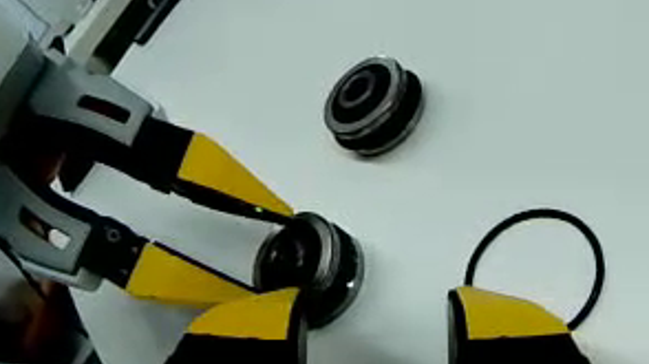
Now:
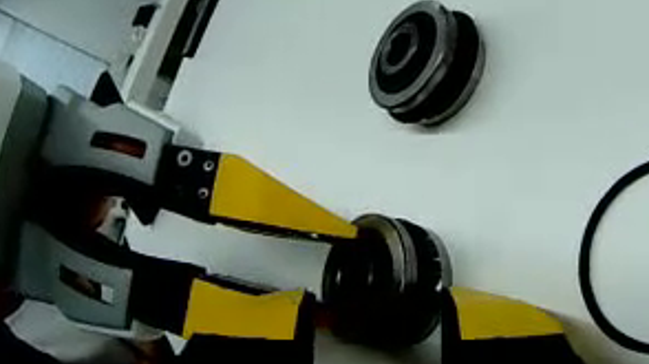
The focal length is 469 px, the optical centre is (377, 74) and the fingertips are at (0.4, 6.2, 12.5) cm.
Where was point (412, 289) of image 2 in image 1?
[334, 275]
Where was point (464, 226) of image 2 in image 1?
[379, 240]
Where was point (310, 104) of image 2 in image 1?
[262, 116]
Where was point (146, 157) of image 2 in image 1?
[129, 123]
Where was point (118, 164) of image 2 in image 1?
[100, 124]
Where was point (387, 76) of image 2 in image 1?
[342, 108]
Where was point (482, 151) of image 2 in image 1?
[406, 182]
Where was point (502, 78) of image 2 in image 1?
[435, 131]
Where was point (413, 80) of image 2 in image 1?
[363, 117]
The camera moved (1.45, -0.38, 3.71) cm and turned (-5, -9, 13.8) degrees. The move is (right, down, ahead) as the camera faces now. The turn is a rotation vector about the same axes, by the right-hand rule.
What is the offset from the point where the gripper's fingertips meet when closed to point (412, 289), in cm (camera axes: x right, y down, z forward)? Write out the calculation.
Match in image 1: (334, 275)
Lens distortion: noticeable, but triangulation still works here
Without the rotation = (334, 275) rotated by (5, 9, -13.8) degrees = (450, 225)
Parallax in y = 225 - 289 = -64 px
Pixels from centre = 225 - 74 = 151 px
Depth = (focal length × move down - pixels from centre × move ahead) / parallax = (469 × (-0.38) - 151 × 3.71) / (-64) = (-178.22 - 560.21) / (-64) = -738.43 / (-64) = 11.5 cm
Right of the camera ≈ 0.9 cm
Down from the camera ≈ 5.7 cm
From the fingertips = (right, down, depth) - fingertips = (0.9, 5.7, 11.5) - (0.4, 6.2, 12.5) = (0.5, -0.5, -1.0) cm
Would the fingertips close on that exact spot? yes
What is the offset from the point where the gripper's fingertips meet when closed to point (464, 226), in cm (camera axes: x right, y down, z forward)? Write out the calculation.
Match in image 1: (379, 240)
Lens distortion: small
Without the rotation = (379, 240) rotated by (5, 9, -13.8) degrees = (486, 184)
Parallax in y = 184 - 226 = -42 px
Pixels from centre = 184 - 74 = 110 px
Depth = (focal length × move down - pixels from centre × move ahead) / parallax = (469 × (-0.38) - 110 × 3.71) / (-42) = (-178.22 - 408.1) / (-42) = -586.32 / (-42) = 14.0 cm
Right of the camera ≈ 2.7 cm
Down from the camera ≈ 4.8 cm
From the fingertips = (right, down, depth) - fingertips = (2.7, 4.8, 14.0) - (0.4, 6.2, 12.5) = (2.3, -1.4, 1.5) cm
Would the fingertips close on that exact spot? maybe
